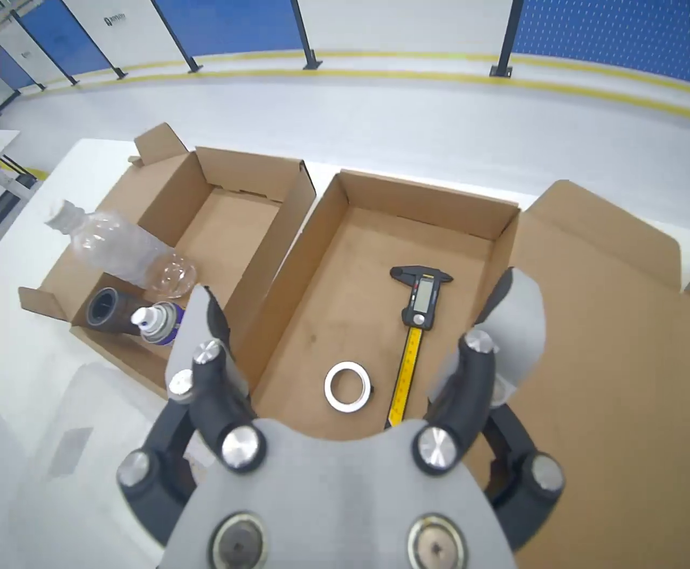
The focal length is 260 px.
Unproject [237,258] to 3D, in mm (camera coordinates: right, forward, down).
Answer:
(-160, 384, -21)

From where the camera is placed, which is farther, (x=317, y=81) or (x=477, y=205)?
(x=317, y=81)

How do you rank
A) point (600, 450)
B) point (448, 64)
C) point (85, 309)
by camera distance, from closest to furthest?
1. point (600, 450)
2. point (85, 309)
3. point (448, 64)

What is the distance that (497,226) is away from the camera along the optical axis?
0.289 m

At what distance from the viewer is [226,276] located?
0.374m

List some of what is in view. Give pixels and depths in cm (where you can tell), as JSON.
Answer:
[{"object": "digital caliper", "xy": [421, 303], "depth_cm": 28.8}, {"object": "metal ring", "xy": [347, 387]}]

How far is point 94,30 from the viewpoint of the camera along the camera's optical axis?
2.700 meters

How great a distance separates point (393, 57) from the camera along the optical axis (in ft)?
6.334

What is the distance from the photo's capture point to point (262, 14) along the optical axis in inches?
76.95

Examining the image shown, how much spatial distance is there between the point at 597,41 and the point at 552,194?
208.8 cm

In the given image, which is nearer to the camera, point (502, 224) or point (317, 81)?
point (502, 224)

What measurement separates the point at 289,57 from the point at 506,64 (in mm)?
1824

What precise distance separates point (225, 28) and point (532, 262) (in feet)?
10.514

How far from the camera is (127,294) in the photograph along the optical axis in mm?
328

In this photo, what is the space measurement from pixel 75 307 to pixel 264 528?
1.488 feet

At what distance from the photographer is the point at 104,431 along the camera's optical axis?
27.8 cm

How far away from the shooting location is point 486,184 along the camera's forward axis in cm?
129.8

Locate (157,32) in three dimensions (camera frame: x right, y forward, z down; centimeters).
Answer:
(-203.7, 253.2, -262.0)
